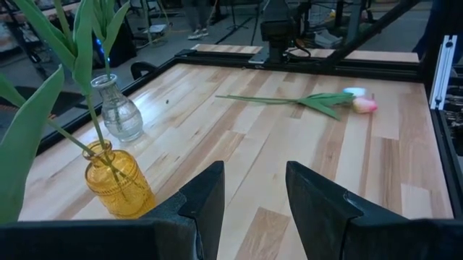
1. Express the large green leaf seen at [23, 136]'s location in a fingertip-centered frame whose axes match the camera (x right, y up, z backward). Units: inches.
(-4.4, 0.7, -0.1)
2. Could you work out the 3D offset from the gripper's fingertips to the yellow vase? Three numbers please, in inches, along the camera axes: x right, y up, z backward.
(-6.1, -2.1, -7.4)
